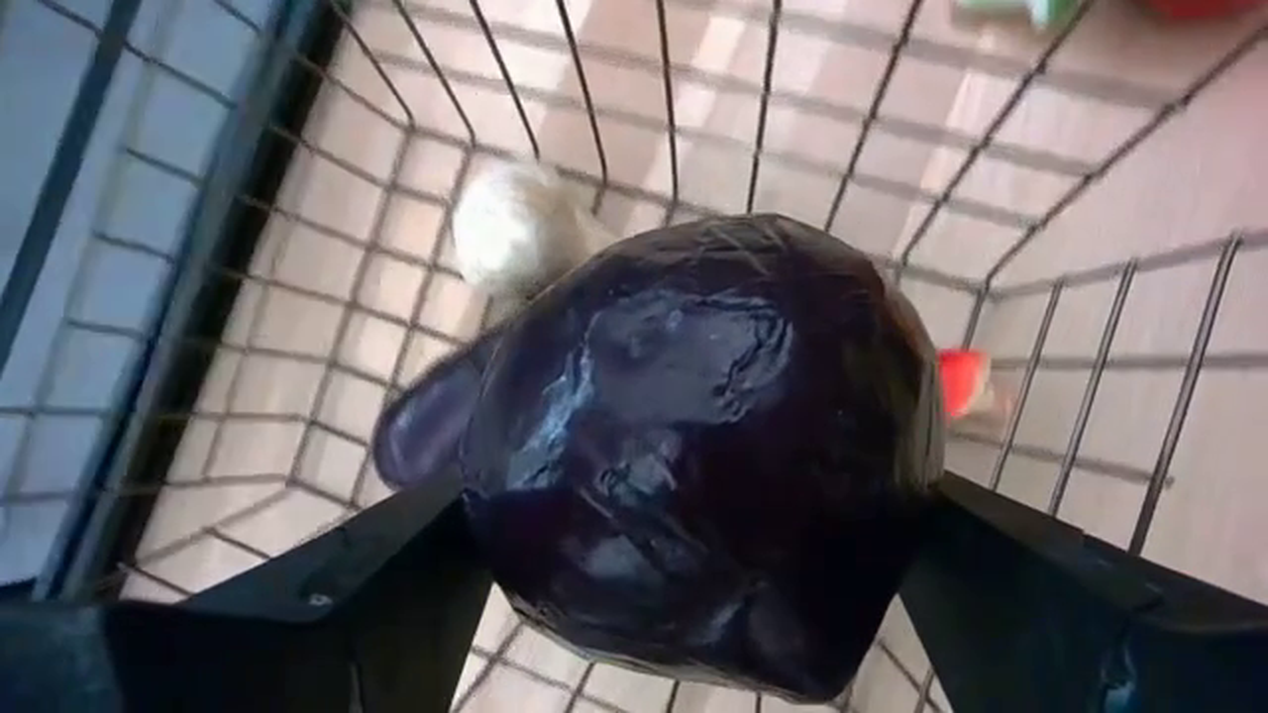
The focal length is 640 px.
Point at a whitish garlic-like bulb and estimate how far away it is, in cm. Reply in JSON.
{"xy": [526, 230], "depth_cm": 20.9}
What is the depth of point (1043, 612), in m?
0.069
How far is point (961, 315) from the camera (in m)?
0.224
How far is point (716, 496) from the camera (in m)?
0.068
